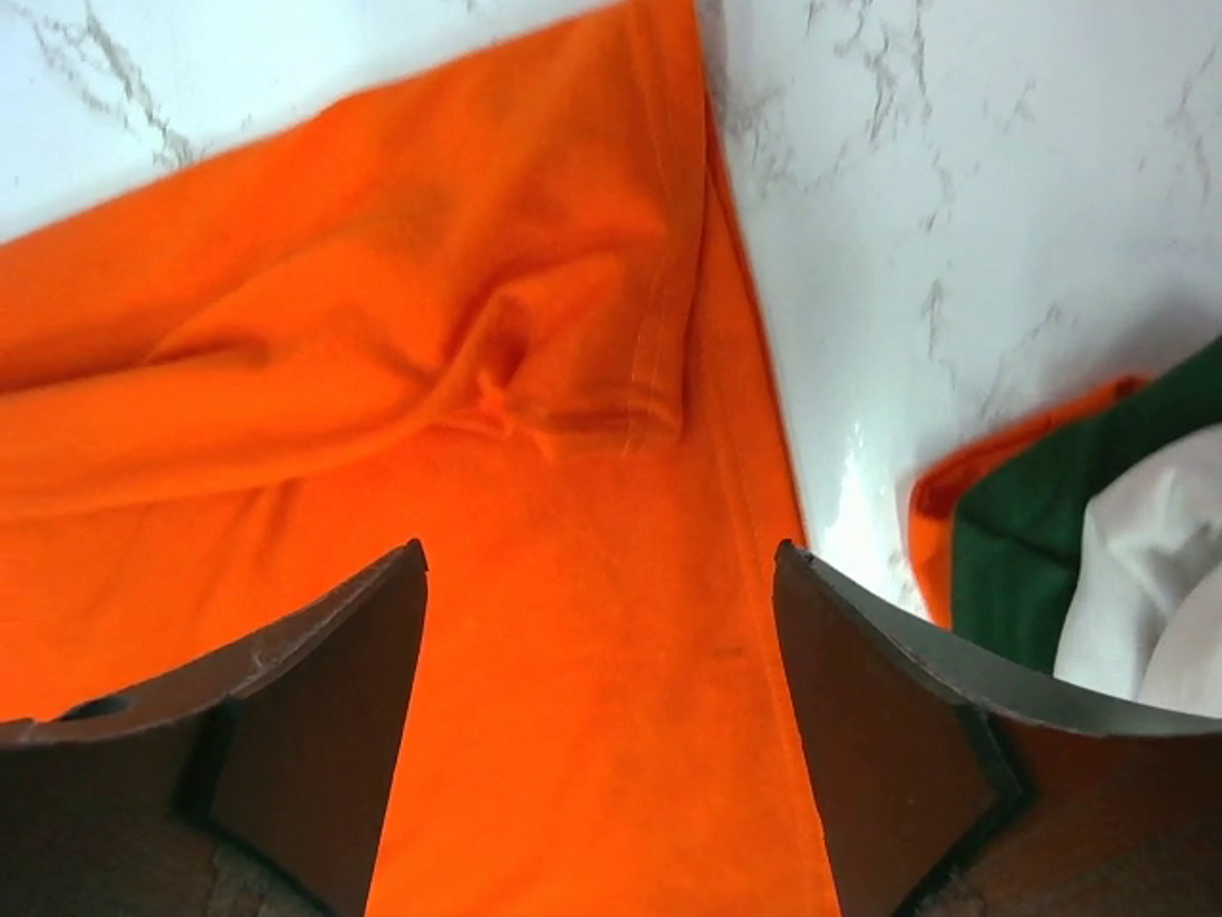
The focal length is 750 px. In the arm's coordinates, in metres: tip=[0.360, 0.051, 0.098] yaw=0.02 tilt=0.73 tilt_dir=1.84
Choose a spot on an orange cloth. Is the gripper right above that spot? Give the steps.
Orange cloth: pixel (447, 314)
Where the gripper would land: (657, 483)
Offset right in the picture ~ -0.058 m
Offset up in the picture ~ 0.051 m
Picture right, in the arm's axes = (cos(yaw), sin(yaw)) = (cos(0.02), sin(0.02)) = (1.000, 0.020)
Picture up, in the arm's axes = (-sin(yaw), cos(yaw)) = (-0.020, 1.000)
Move = offset right * picture right + offset up * picture up = -0.058 * (1.000, 0.020) + 0.051 * (-0.020, 1.000) = (-0.059, 0.050) m
New position = tip + move = (0.360, 0.051) + (-0.059, 0.050) = (0.301, 0.101) m
Length of the move = sqrt((-0.059)**2 + 0.050**2) = 0.077 m
Lined up (within 0.02 m)? 0.077 >= 0.02, so no
